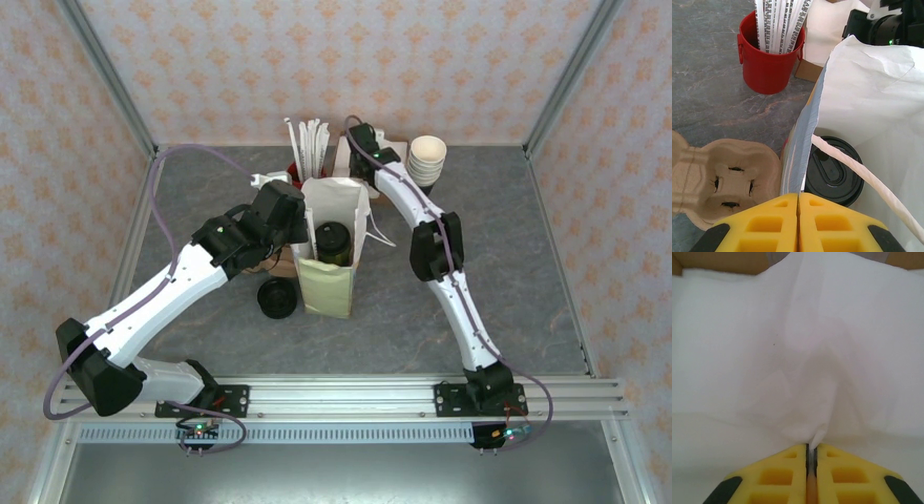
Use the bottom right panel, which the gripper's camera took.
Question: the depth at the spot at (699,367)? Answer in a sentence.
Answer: The depth of the spot at (699,367) is 12.7 cm.

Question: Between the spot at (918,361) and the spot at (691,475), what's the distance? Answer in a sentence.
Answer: From the spot at (918,361) to the spot at (691,475) it is 13.6 cm.

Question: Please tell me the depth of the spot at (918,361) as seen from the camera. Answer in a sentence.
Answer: Measured from the camera, the spot at (918,361) is 11.3 cm away.

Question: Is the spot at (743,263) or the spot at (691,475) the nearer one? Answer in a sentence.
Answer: The spot at (743,263) and the spot at (691,475) differ in depth, and the closer of them is the spot at (691,475).

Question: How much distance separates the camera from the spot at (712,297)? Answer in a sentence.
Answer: As far as I can tell, the spot at (712,297) is 13.8 cm from the camera.

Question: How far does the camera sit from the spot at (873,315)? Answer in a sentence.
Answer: The spot at (873,315) has a depth from the camera of 12.2 cm.

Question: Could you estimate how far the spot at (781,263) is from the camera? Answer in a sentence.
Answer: The distance from the camera to the spot at (781,263) comes out to 13.5 cm.

